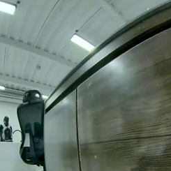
- What is the Euclidean distance between the door near (164, 119) and the spot at pixel (64, 121)?
- 36.3 centimetres.
- What is the Euclidean distance between the spot at pixel (91, 118) and the spot at pixel (36, 86)?
- 453.7 centimetres.
- What is the Euclidean distance between the spot at pixel (41, 153) and the spot at pixel (57, 65)?
- 297.7 centimetres.
- What is the Euclidean distance between the spot at pixel (166, 160) and the spot at pixel (119, 167)?
- 10.0 centimetres.
- For the door near (164, 119) and the spot at pixel (36, 86), whose distance to the camera is larger?
- The spot at pixel (36, 86).
- Estimate how far from the lens the spot at pixel (41, 153) is.
- 103.0 centimetres.
- If I'm looking through this camera, how far away is the spot at pixel (57, 65)?
- 367.5 centimetres.
- hey which is further back, the spot at pixel (64, 121) or the spot at pixel (119, 167)
- The spot at pixel (64, 121).
